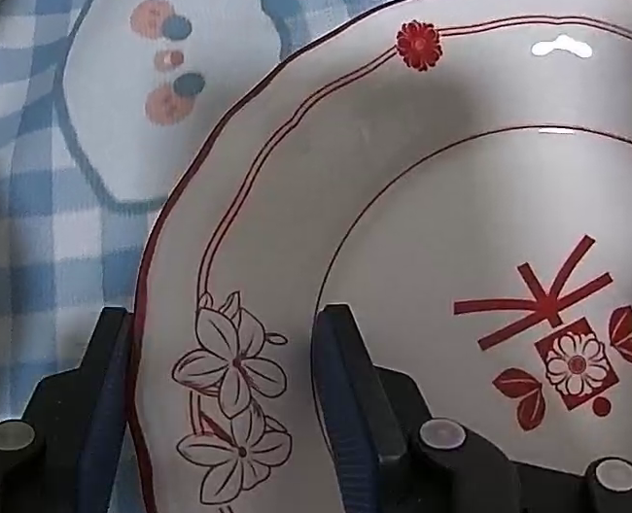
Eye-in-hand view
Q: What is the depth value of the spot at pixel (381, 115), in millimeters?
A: Roughly 140mm from the viewpoint.
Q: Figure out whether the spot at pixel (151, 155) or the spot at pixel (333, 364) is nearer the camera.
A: The spot at pixel (333, 364) sits closer.
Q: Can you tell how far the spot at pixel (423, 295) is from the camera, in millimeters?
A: The spot at pixel (423, 295) sits about 136mm away.
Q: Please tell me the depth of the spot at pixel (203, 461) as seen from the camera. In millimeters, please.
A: It's roughly 104mm from the lens.
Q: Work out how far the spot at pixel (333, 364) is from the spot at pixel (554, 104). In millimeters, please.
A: I'd say 90mm.
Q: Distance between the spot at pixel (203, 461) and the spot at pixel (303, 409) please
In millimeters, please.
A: I'd say 27mm.
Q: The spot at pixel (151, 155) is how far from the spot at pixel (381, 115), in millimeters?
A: Around 73mm.
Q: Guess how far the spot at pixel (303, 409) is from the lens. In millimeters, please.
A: It's 123mm away.
